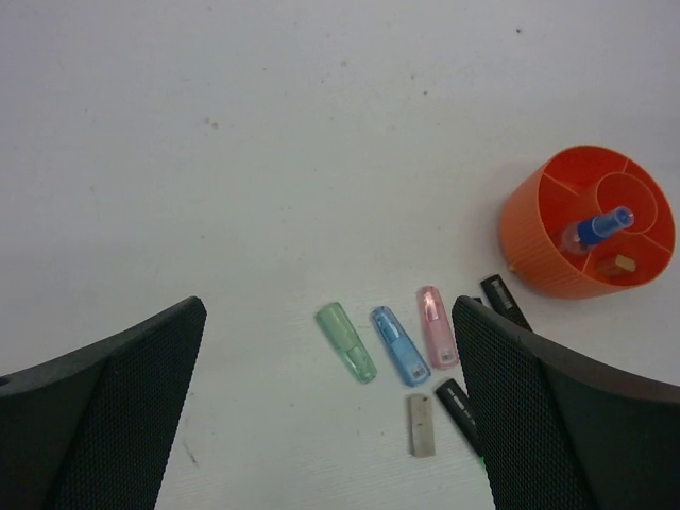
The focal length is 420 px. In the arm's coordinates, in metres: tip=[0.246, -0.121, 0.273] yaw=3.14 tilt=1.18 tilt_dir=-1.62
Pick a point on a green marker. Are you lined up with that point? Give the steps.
Green marker: pixel (345, 341)
Going straight down, the gripper lands at: (298, 375)
Gap right in the picture ≈ 0.045 m
Gap up in the picture ≈ 0.032 m
Picture right, in the arm's axes = (cos(yaw), sin(yaw)) = (cos(3.14), sin(3.14)) = (-1.000, 0.002)
Picture up, in the arm's axes = (-sin(yaw), cos(yaw)) = (-0.002, -1.000)
Move = gap right · picture right + gap up · picture up = 0.045 · (-1.000, 0.002) + 0.032 · (-0.002, -1.000) = (-0.045, -0.032) m
Target = tip + move = (0.246, -0.121) + (-0.045, -0.032) = (0.201, -0.153) m
Distance to move = √((-0.045)² + (-0.032)²) = 0.055 m
Lined up (within 0.02 m)? 0.055 ≥ 0.02, so no
